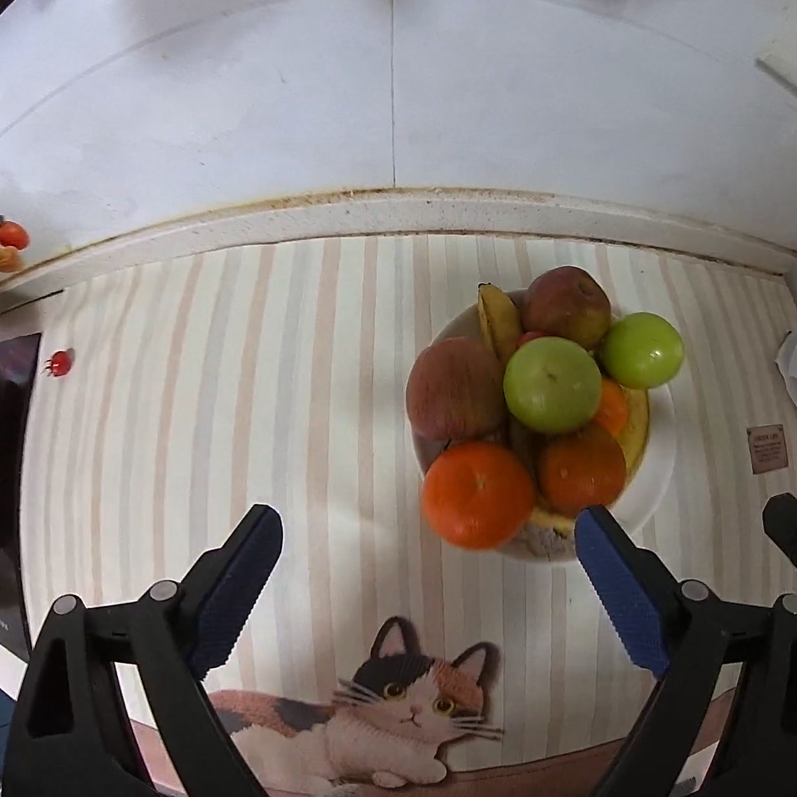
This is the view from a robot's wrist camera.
Prompt: gripper aperture needed for the orange at (479,492)?
Response: 2.4 inches.

Prompt: What is the true 3D distance from the orange at (479,492) to the small brown card at (762,454)?
Response: 13.2 inches.

Prompt: Report the depth value at the orange at (479,492).
Response: 8.0 inches.

Prompt: Estimate depth: the green apple at (551,382).
Response: 7.5 inches.

